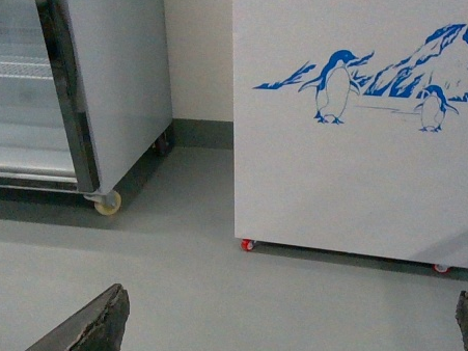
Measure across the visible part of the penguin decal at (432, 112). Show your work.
Physical size ≈ 6.4 cm
Opposite edges: (419, 94), (441, 124)
Apparent size = √((441 − 419)² + (124 − 94)²) = 37 px
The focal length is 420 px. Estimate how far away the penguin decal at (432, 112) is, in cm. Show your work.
Depth = focal length × physical size ÷ apparent size = 420 × 6.4 ÷ 37 = 72.6 cm
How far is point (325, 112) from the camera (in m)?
0.722
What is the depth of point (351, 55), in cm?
66.5
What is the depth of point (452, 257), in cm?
81.8
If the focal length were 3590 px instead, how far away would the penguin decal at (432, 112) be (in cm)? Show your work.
Depth = focal length × physical size ÷ apparent size = 3590 × 6.4 ÷ 37 = 621.0 cm
